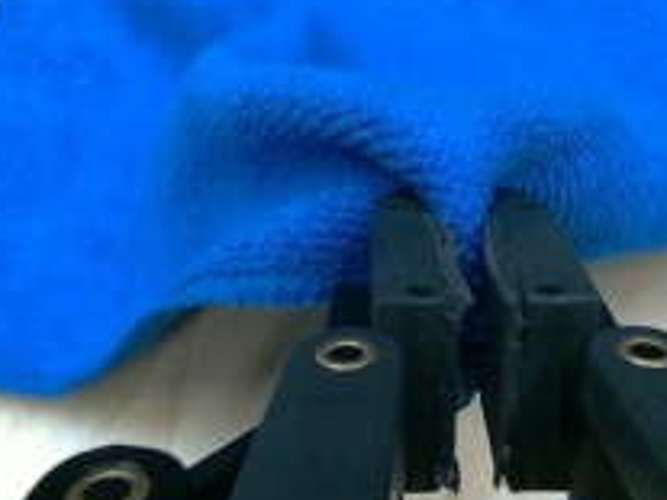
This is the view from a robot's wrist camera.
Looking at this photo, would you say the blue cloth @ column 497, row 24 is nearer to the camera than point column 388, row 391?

no

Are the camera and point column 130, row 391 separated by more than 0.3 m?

no

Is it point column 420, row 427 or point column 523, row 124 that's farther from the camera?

I think point column 523, row 124.

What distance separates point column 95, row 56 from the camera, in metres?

Depth: 0.228 m.

